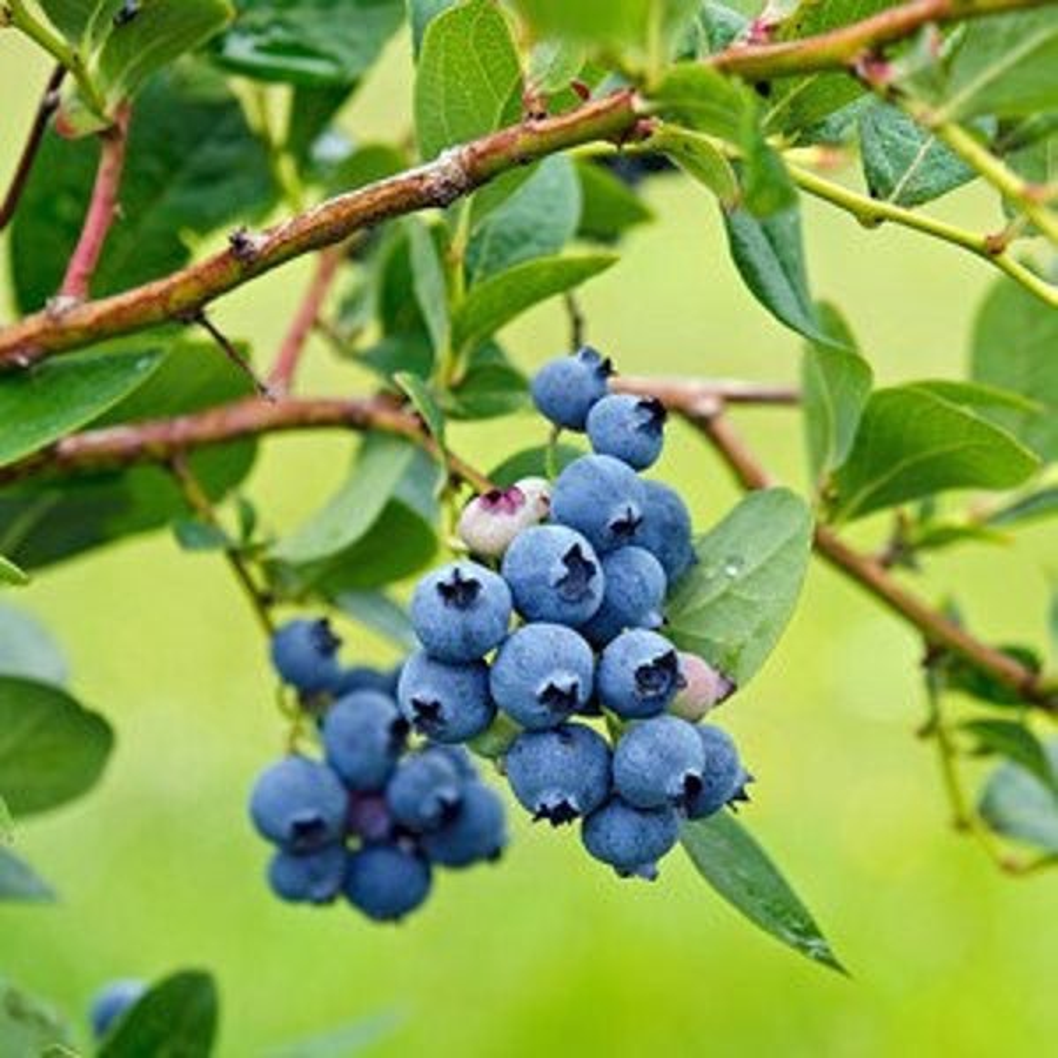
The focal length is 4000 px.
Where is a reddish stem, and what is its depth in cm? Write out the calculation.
Position in the image: (99, 208)
Edge pixels: (74, 300), (127, 103)
Size in the image = √((127 − 74)² + (300 − 103)²) = 204 px
True size ≈ 3.3 cm
Depth = focal length × true size / size in the image = 4000 × 3.3 / 204 = 64.7 cm
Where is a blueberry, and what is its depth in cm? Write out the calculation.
Position in the image: (542, 676)
Edge pixels: (508, 715), (577, 635)
Size in the image = √((577 − 508)² + (715 − 635)²) = 106 px
True size ≈ 1.4 cm
Depth = focal length × true size / size in the image = 4000 × 1.4 / 106 = 52.8 cm
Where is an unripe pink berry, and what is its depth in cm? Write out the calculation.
Position in the image: (503, 515)
Edge pixels: (464, 542), (549, 485)
Size in the image = √((549 − 464)² + (542 − 485)²) = 102 px
True size ≈ 1.4 cm
Depth = focal length × true size / size in the image = 4000 × 1.4 / 102 = 54.9 cm
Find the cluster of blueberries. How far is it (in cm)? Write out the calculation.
Position in the image: (577, 635)
Edge pixels: (545, 365), (619, 873)
Size in the image = √((619 − 545)² + (873 − 365)²) = 513 px
True size ≈ 6.9 cm
Depth = focal length × true size / size in the image = 4000 × 6.9 / 513 = 53.8 cm
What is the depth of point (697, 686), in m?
0.547
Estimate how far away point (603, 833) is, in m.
0.539
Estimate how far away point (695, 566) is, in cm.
57.2
